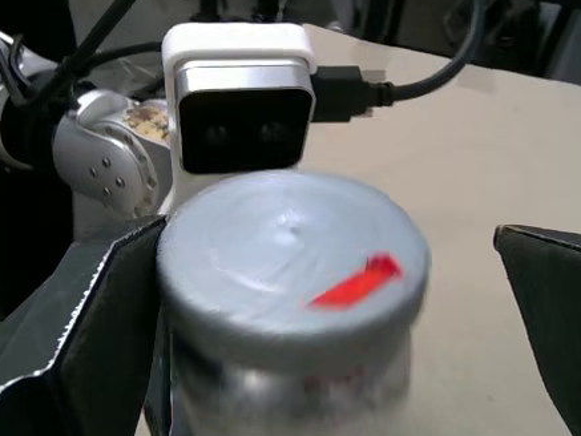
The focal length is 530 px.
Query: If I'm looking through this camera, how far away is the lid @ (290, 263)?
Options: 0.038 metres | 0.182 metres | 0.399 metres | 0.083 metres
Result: 0.083 metres
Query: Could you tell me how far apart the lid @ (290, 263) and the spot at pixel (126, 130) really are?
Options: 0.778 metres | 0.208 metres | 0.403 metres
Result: 0.208 metres
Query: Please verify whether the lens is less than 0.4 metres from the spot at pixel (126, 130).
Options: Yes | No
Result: Yes
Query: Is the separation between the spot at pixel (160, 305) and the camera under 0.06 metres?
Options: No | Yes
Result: No
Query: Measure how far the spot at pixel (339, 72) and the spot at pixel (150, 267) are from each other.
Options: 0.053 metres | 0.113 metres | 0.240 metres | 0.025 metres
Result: 0.113 metres
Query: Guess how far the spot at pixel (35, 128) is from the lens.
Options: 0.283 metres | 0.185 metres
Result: 0.283 metres
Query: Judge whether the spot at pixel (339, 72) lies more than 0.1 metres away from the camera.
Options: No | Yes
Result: Yes
